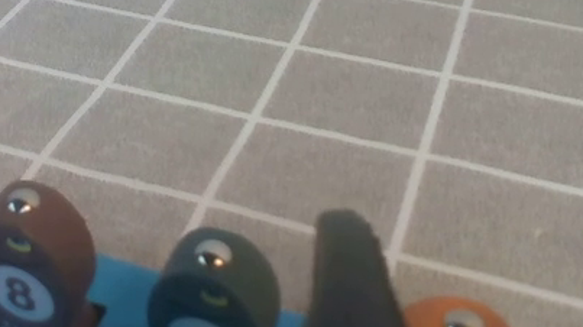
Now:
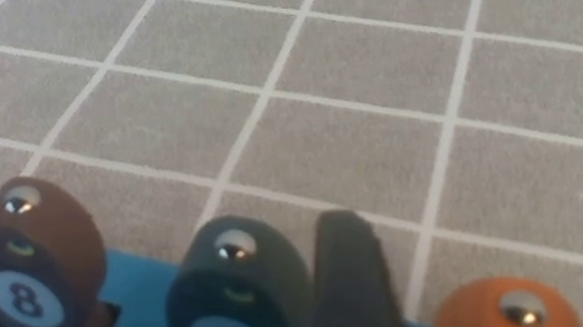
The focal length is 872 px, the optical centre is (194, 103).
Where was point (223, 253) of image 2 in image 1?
[202, 260]
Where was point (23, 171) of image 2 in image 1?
[23, 176]
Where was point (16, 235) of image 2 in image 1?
[16, 232]
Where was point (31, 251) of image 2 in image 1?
[28, 248]
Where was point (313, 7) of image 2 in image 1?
[302, 41]
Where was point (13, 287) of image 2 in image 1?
[9, 281]
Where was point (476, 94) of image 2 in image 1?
[448, 133]
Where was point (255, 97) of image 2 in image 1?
[242, 122]
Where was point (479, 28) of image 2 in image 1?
[456, 70]
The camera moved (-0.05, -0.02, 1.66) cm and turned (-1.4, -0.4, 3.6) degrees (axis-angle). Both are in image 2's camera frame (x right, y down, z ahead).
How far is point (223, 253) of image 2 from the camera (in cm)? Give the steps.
In image 1: (202, 260)
Lens distortion: small
Without the rotation = (202, 260) rotated by (1.4, 0.4, -3.6) degrees = (217, 237)
Parallax in y = 237 − 253 = -16 px
Pixels from centre = 237 − 103 = 134 px
Depth = (focal length × move down − pixels from centre × move ahead) ÷ parallax = (872 × (-0.02) − 134 × 1.66) ÷ (-16) = (-17.44 − 222.44) ÷ (-16) = -239.88 ÷ (-16) = 15.0 cm
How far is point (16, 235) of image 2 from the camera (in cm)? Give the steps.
In image 1: (16, 232)
Lens distortion: small
Without the rotation = (16, 232) rotated by (1.4, 0.4, -3.6) degrees = (31, 221)
Parallax in x = 31 − 16 = 15 px
Pixels from centre = 31 − 194 = -163 px
Depth = (focal length × move right − pixels from centre × move ahead) ÷ parallax = (872 × (-0.05) − (-163) × 1.66) ÷ 15 = (-43.6 − (-270.58)) ÷ 15 = 226.98 ÷ 15 = 15.1 cm
